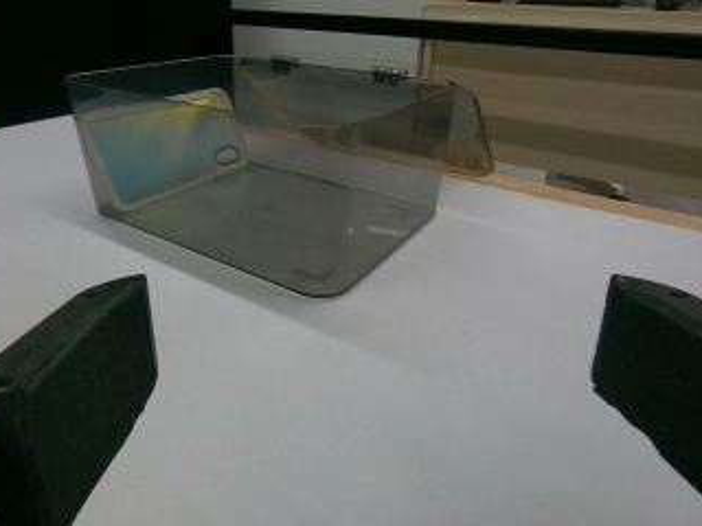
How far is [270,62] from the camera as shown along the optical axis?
1.350 feet

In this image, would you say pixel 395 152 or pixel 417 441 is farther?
pixel 395 152

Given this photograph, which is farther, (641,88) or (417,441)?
(641,88)

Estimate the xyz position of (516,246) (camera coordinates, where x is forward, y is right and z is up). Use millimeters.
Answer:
(337, 115, 12)

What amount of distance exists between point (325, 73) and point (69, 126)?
1.217ft

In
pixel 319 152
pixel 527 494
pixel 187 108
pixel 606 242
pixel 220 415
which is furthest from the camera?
pixel 606 242

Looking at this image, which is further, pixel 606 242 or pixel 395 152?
pixel 606 242

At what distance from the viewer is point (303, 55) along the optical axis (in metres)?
1.62

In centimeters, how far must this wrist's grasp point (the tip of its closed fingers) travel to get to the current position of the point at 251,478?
10.1

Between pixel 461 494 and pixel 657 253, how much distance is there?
0.835 feet

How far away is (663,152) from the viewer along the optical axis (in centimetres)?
124.6

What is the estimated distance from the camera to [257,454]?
0.18 meters

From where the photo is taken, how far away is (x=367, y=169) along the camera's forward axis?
250 mm

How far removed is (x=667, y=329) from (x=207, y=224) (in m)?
0.26

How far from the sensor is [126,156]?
1.001 feet

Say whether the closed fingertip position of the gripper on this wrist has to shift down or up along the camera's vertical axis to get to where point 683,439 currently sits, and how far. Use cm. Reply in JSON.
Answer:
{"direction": "down", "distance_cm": 1.9}

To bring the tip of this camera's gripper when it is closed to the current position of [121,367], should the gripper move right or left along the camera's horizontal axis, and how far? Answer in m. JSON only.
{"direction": "left", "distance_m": 0.044}

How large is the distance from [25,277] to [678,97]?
4.561 feet

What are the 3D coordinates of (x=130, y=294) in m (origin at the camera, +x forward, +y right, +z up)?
(0.084, -0.040, -0.006)

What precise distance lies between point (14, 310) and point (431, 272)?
23.9 centimetres

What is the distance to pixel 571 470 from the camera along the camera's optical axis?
181 millimetres

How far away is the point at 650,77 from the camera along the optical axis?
118.2 cm

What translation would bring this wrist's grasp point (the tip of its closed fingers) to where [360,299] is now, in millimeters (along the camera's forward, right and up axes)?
(160, 1, -14)

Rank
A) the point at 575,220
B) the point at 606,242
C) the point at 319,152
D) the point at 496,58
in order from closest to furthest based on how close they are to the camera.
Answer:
the point at 319,152
the point at 606,242
the point at 575,220
the point at 496,58

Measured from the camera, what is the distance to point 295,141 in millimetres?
229

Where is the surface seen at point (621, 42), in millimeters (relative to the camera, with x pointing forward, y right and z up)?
(942, 525, 428)

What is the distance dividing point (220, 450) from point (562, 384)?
153 mm
